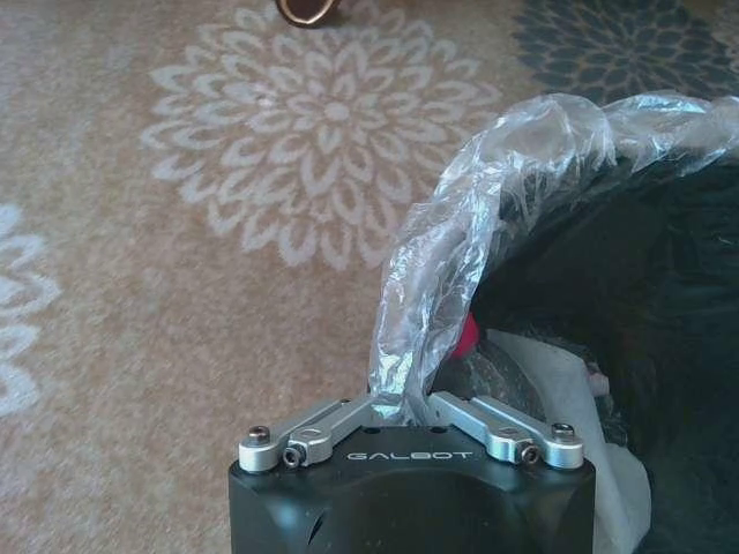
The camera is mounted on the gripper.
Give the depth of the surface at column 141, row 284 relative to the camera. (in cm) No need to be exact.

45 centimetres

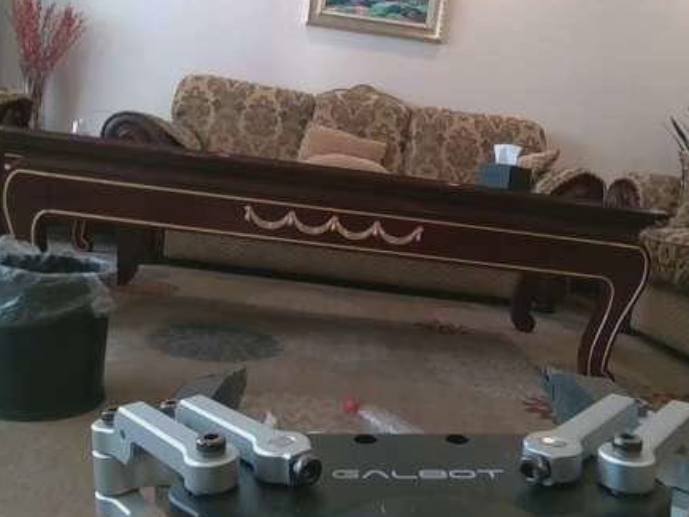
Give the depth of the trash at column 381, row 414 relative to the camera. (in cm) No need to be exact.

125 centimetres

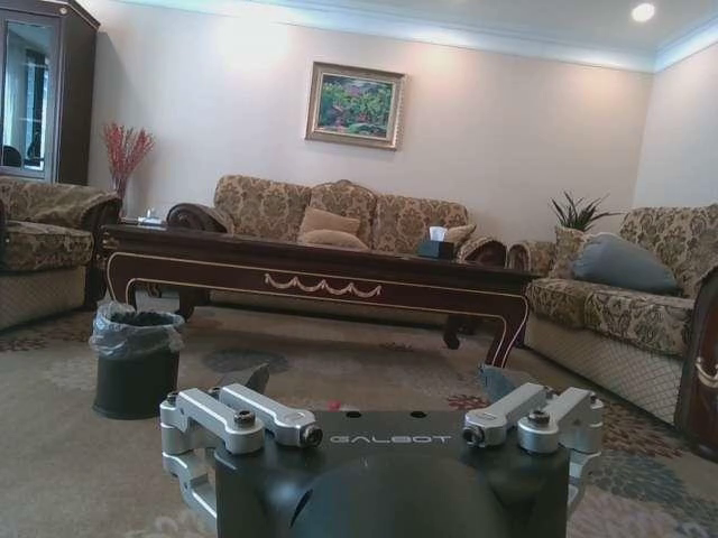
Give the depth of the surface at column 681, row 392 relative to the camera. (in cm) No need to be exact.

144 centimetres

